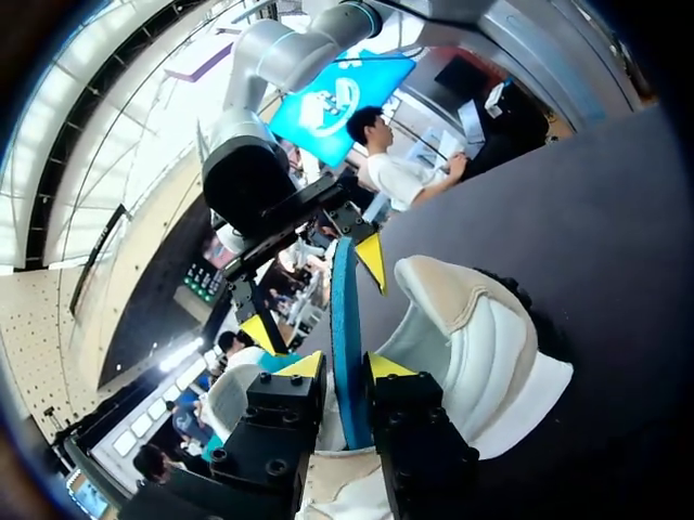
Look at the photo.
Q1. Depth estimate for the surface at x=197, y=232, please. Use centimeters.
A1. 559.2 cm

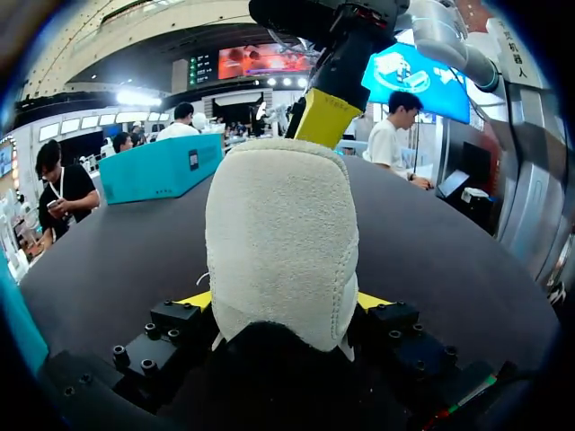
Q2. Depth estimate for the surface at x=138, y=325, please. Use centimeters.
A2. 10.5 cm

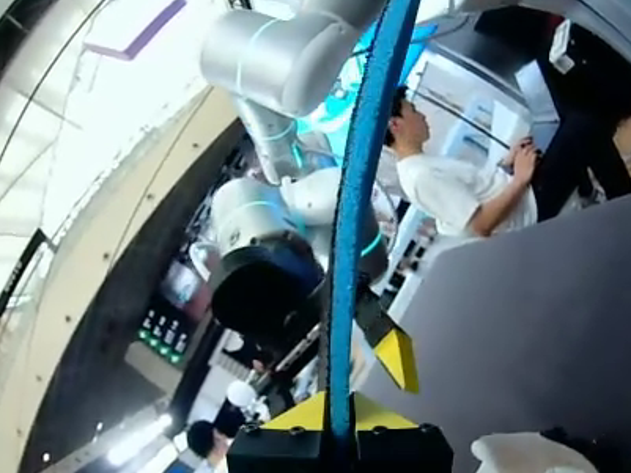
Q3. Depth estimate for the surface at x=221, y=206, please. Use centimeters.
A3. 42.6 cm

